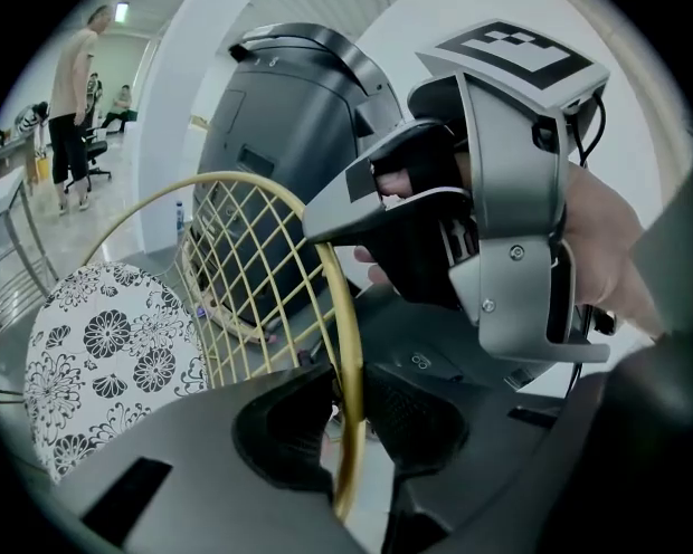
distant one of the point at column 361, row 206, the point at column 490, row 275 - the point at column 361, row 206
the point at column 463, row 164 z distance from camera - 7 cm
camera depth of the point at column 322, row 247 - 12 cm
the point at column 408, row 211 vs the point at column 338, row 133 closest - the point at column 408, row 211
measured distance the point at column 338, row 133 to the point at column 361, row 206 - 37 cm
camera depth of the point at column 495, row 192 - 5 cm
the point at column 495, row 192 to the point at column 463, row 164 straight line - 4 cm
